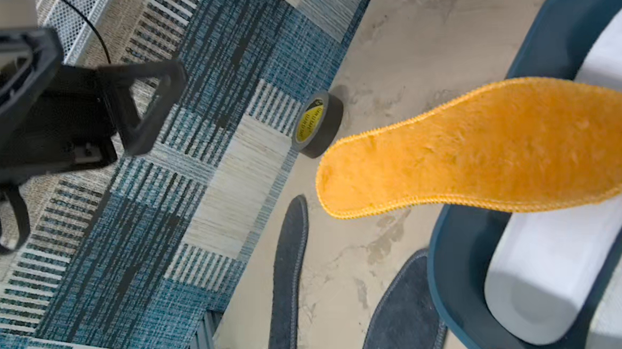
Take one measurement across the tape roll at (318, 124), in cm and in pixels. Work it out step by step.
True span ≈ 10.1 cm
Edge pixels: (304, 155), (332, 94)
Apparent span = √((332 − 304)² + (155 − 94)²) = 67 px
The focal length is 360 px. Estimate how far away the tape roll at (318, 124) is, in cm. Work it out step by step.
Depth = focal length × true span ÷ apparent span = 360 × 10.1 ÷ 67 = 54.3 cm
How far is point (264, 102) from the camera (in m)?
0.69
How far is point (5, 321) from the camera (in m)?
0.57
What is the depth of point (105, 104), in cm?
25.2
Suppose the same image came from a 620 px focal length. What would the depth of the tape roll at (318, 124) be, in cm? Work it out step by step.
Depth = focal length × true span ÷ apparent span = 620 × 10.1 ÷ 67 = 93.5 cm
